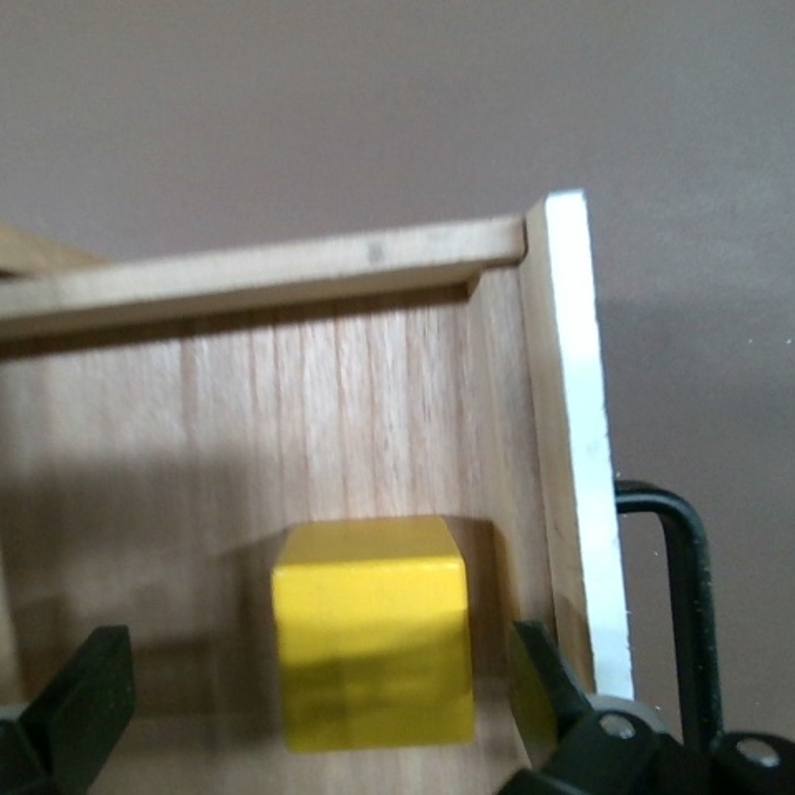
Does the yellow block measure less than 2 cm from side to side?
No
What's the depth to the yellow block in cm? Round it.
Roughly 15 cm
